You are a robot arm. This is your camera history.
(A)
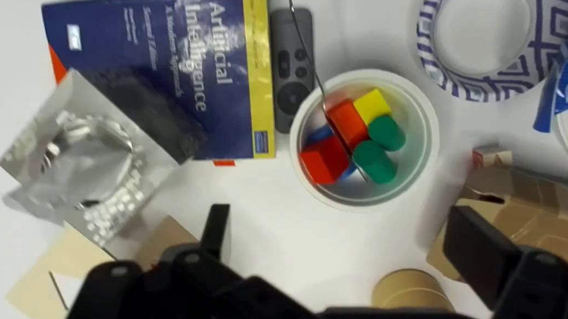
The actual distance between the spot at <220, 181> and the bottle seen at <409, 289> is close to 267 mm.
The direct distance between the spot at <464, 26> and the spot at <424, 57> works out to 63 mm.
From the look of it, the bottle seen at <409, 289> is 492 mm from the camera.
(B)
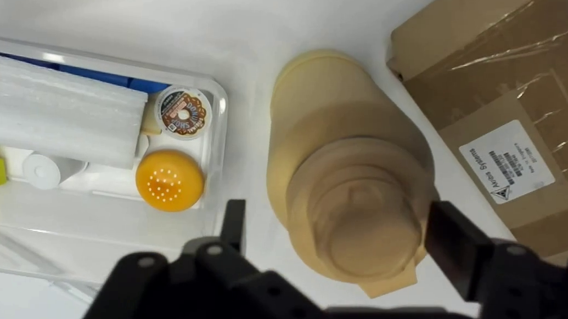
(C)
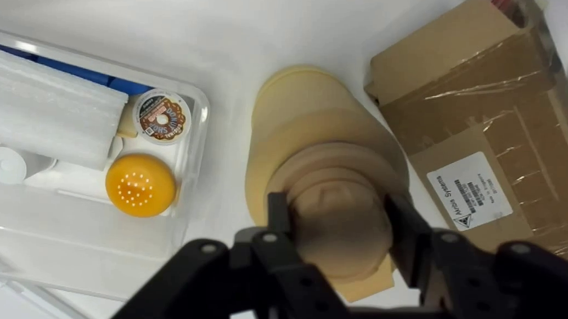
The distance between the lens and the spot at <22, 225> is 384 mm.
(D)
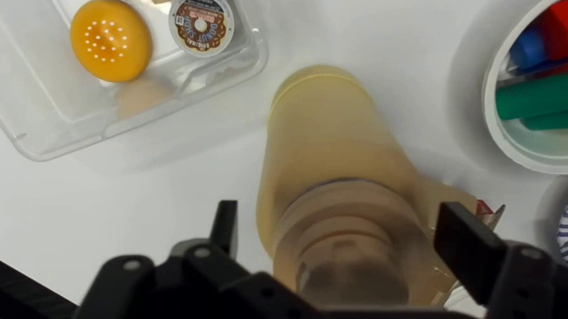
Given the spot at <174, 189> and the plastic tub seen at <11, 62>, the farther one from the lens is the spot at <174, 189>.
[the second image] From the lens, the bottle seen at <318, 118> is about 202 mm away.
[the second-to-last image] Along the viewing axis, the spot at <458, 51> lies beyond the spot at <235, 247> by 208 mm.
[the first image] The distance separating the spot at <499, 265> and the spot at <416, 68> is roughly 374 mm.
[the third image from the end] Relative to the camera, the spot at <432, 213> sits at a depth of 161 mm.
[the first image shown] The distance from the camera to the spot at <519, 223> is 436 mm.
